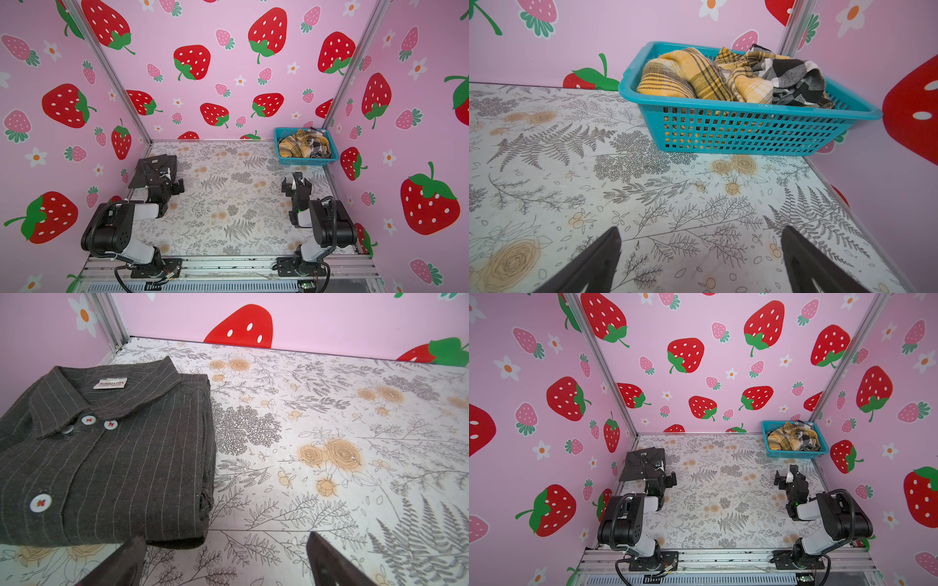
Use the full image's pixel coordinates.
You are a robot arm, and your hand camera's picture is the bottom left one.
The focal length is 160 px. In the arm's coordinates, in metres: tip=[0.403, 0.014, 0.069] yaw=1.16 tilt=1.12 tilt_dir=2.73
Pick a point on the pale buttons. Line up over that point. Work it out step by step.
Pale buttons: at (40, 503)
Where the gripper would land: (226, 554)
Error right in the image ≈ -0.129 m
Error up in the image ≈ 0.024 m
Image right, in the arm's axes = (cos(yaw), sin(yaw)) = (cos(1.16), sin(1.16)) = (0.399, 0.917)
Image up, in the arm's axes = (-sin(yaw), cos(yaw)) = (-0.917, 0.399)
Move = error right * image right + error up * image up = -0.129 * (0.399, 0.917) + 0.024 * (-0.917, 0.399) = (-0.073, -0.109) m
Goal = tip + move = (0.403, 0.014) + (-0.073, -0.109) = (0.330, -0.095) m
Distance to move = sqrt((-0.073)^2 + (-0.109)^2) = 0.131 m
Lined up before the move (within 0.02 m)? 0.131 >= 0.02, so no
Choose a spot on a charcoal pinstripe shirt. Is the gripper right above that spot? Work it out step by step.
Charcoal pinstripe shirt: at (101, 458)
Where the gripper would land: (226, 554)
Error right in the image ≈ -0.104 m
Error up in the image ≈ 0.061 m
Image right, in the arm's axes = (cos(yaw), sin(yaw)) = (cos(1.16), sin(1.16)) = (0.399, 0.917)
Image up, in the arm's axes = (-sin(yaw), cos(yaw)) = (-0.917, 0.399)
Move = error right * image right + error up * image up = -0.104 * (0.399, 0.917) + 0.061 * (-0.917, 0.399) = (-0.097, -0.071) m
Goal = tip + move = (0.403, 0.014) + (-0.097, -0.071) = (0.306, -0.057) m
Distance to move = sqrt((-0.097)^2 + (-0.071)^2) = 0.120 m
Lined up (within 0.02 m)? 0.120 >= 0.02, so no
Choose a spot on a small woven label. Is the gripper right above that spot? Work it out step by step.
Small woven label: at (109, 383)
Where the gripper would land: (226, 554)
Error right in the image ≈ -0.139 m
Error up in the image ≈ 0.160 m
Image right, in the arm's axes = (cos(yaw), sin(yaw)) = (cos(1.16), sin(1.16)) = (0.399, 0.917)
Image up, in the arm's axes = (-sin(yaw), cos(yaw)) = (-0.917, 0.399)
Move = error right * image right + error up * image up = -0.139 * (0.399, 0.917) + 0.160 * (-0.917, 0.399) = (-0.202, -0.064) m
Goal = tip + move = (0.403, 0.014) + (-0.202, -0.064) = (0.201, -0.050) m
Distance to move = sqrt((-0.202)^2 + (-0.064)^2) = 0.212 m
Lined up (within 0.02 m)? 0.212 >= 0.02, so no
